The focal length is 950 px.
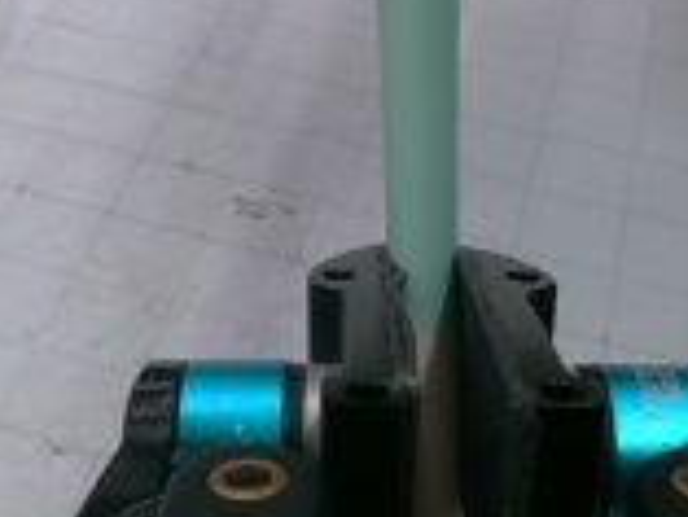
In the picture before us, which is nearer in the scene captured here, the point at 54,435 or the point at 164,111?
the point at 54,435

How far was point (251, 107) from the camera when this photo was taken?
25.1cm

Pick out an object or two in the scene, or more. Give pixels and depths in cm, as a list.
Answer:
- green handle (414, 24): 9.8 cm

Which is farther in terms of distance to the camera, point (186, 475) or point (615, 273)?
point (615, 273)

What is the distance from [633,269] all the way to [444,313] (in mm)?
131

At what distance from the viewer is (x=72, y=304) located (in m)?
0.213

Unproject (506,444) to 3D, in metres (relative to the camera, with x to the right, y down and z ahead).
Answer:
(0.014, 0.016, 0.082)

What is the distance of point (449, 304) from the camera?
0.107 metres

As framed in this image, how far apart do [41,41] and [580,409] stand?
22.7 cm

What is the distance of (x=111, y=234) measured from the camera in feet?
0.738

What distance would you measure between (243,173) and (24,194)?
2.10 inches

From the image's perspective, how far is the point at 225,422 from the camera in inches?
3.13

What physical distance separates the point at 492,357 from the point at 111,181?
165 mm

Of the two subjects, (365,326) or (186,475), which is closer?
(186,475)

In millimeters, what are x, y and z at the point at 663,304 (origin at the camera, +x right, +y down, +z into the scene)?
(73, 11, 219)

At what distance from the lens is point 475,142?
9.70 inches

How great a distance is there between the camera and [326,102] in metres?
0.253

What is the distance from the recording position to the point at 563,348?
0.210 metres
